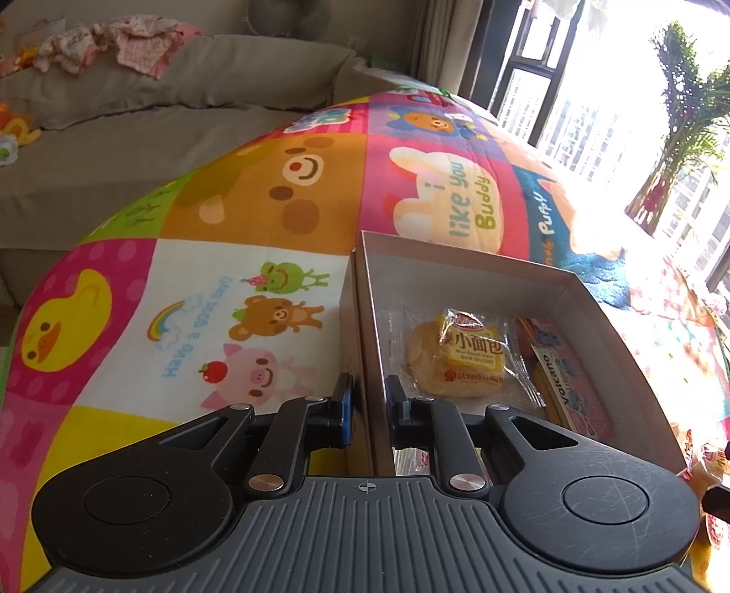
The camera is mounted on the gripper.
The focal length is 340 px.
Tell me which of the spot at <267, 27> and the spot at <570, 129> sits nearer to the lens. That's the spot at <267, 27>.
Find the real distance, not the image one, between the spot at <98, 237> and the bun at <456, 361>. roughly 0.380 m
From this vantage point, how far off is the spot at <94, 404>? About 0.166 m from the camera.
